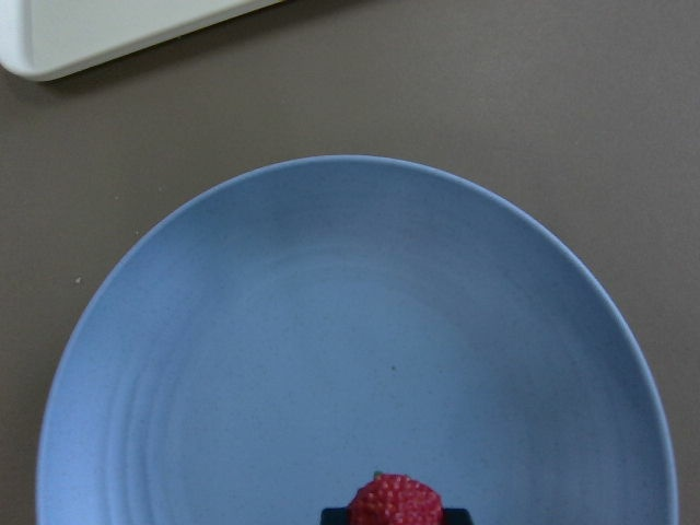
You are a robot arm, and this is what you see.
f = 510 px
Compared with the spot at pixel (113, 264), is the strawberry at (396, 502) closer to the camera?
Yes.
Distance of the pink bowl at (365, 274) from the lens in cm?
Not found.
